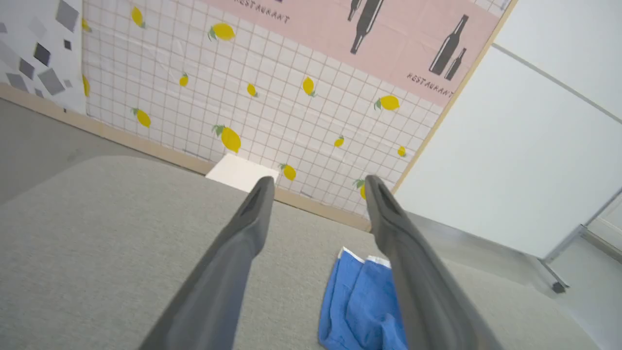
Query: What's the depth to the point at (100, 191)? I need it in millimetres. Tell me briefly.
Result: The point at (100, 191) lies at roughly 336mm from the camera.
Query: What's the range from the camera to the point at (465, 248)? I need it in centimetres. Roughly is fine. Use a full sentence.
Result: From the viewpoint of this photo, the point at (465, 248) is 129cm away.
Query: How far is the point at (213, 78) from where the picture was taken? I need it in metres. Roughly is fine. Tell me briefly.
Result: From the lens, the point at (213, 78) is about 0.80m away.
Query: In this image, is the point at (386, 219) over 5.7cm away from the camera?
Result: Yes
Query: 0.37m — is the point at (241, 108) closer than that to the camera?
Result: No
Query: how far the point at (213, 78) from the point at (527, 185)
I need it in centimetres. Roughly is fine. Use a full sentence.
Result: In the real scene, the point at (213, 78) and the point at (527, 185) are separated by 146cm, point to point.
